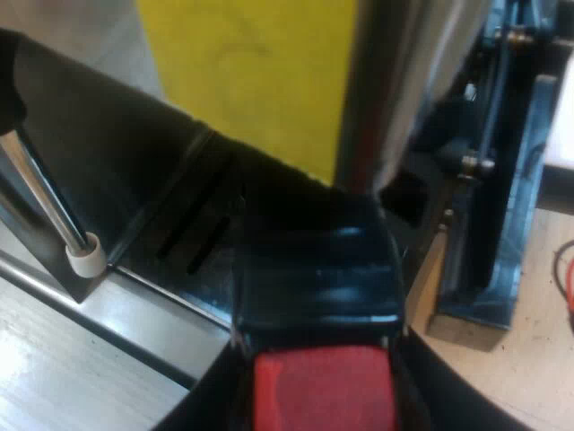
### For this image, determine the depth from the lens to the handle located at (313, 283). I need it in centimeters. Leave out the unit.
8.6

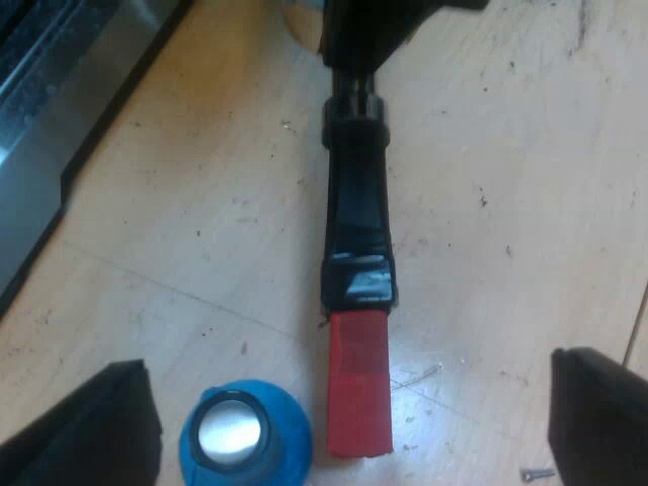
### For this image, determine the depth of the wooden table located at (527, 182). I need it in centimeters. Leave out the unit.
29.1

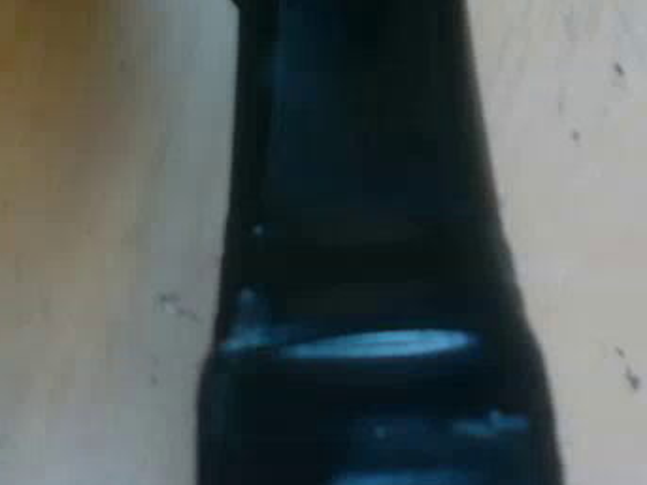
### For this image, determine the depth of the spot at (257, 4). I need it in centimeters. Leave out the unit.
11.7

